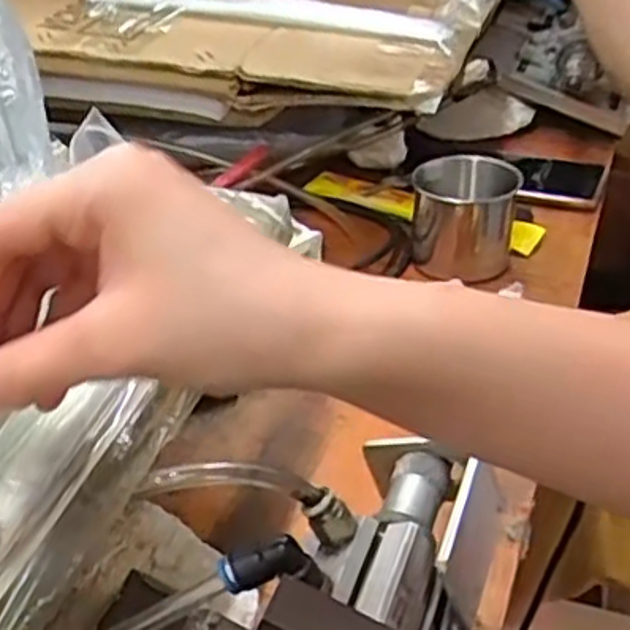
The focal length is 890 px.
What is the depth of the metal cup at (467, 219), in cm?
65.2
